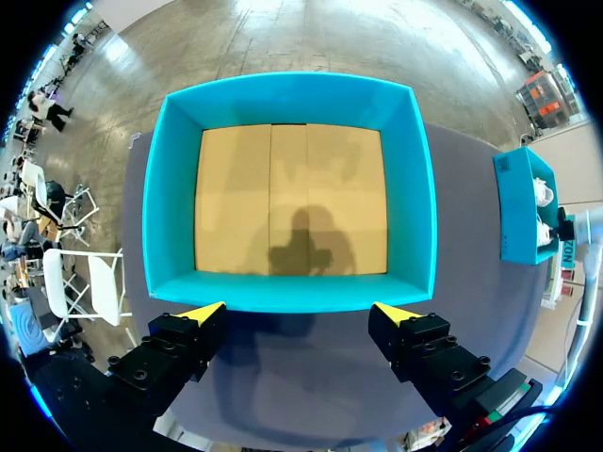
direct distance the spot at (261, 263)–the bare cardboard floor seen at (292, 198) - 124 mm
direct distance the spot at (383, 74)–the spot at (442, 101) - 584 mm
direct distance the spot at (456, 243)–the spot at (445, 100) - 1708 mm
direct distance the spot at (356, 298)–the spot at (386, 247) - 158 mm
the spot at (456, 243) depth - 344 mm
